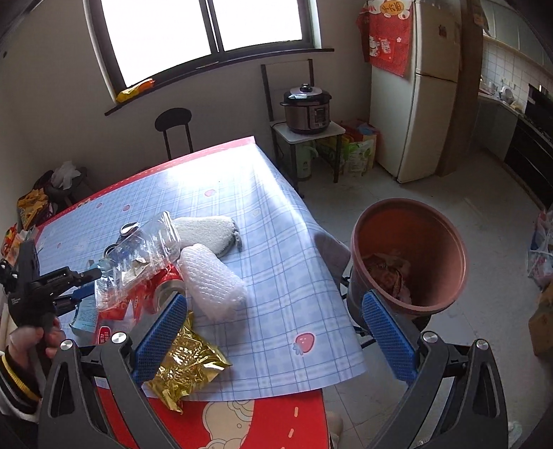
Find the depth of the pressure cooker at (x=306, y=108). Roughly is fine. -> 1078 millimetres
Find the depth of the grey sponge cloth at (x=207, y=232). Roughly is fine. -> 376 millimetres
Find the depth of the blue checked tablecloth at (x=274, y=242). Roughly is fine. -> 342 millimetres
Find the depth of the gold foil wrapper at (x=185, y=366). Roughly is fine. -> 224 millimetres
Find the depth of the black chair at (x=173, y=119). Roughly is fine. -> 1041 millimetres
Find the depth of the brown trash bin at (x=408, y=256). Roughly is fine. -> 468 millimetres
